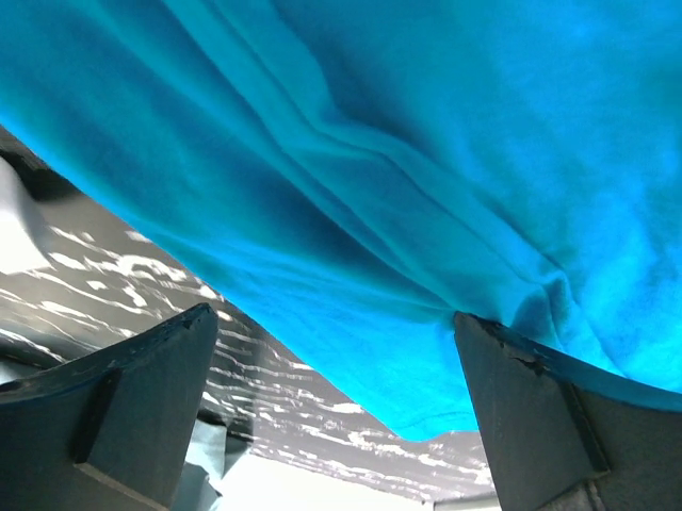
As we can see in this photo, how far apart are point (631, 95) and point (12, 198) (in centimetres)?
16.9

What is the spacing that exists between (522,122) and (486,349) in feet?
0.207

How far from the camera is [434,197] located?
111mm

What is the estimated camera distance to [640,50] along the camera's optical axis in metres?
0.076

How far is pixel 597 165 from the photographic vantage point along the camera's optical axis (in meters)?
0.095

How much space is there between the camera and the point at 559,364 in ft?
0.298

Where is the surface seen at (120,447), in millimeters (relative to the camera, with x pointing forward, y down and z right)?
(83, 38, -45)

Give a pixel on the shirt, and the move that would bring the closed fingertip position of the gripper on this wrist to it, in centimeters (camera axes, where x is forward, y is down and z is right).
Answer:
(352, 138), offset (-4.5, -5.0, 0.4)

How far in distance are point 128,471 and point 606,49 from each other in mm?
127

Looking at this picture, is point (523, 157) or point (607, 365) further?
point (607, 365)

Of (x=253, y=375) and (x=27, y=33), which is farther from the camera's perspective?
(x=253, y=375)

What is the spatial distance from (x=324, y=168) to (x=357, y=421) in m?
0.236

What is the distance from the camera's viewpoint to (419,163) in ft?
0.344

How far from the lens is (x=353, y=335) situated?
0.163 metres

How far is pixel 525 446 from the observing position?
0.310ft

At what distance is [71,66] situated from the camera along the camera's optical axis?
103mm

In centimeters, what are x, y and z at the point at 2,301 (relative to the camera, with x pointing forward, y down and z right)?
(26.5, 2.7, -21.9)
